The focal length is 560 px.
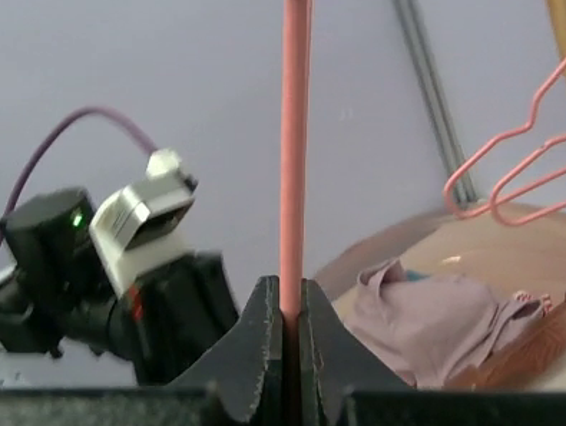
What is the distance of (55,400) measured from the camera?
34mm

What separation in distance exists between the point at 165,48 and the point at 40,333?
0.54m

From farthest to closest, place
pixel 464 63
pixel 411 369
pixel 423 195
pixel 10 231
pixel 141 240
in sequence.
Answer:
pixel 423 195
pixel 464 63
pixel 411 369
pixel 10 231
pixel 141 240

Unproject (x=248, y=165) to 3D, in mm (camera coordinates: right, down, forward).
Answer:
(-57, -78, 933)

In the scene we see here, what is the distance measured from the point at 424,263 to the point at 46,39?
2.142ft

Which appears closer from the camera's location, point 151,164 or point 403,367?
point 151,164

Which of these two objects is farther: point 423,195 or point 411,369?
point 423,195

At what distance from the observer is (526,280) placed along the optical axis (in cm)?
79.1

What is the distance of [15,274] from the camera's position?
0.41 m

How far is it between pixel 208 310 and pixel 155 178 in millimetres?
88

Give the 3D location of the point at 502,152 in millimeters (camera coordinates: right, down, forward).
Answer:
(395, -108, 1000)

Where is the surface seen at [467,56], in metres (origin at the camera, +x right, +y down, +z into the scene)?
(0.316, -0.267, 0.951)

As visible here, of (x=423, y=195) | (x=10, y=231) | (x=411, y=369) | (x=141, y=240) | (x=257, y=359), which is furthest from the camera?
(x=423, y=195)

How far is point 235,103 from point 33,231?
22.80 inches

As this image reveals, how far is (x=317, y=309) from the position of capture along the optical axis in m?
0.12

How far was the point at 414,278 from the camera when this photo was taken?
76.3 cm

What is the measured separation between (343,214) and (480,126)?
29.6 cm

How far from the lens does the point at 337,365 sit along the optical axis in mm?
88

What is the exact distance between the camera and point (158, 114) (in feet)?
2.80

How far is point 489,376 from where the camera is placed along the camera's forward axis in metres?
0.60

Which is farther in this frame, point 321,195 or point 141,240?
point 321,195

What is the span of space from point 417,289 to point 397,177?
41.1 cm

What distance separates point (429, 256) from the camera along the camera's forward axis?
0.91 meters
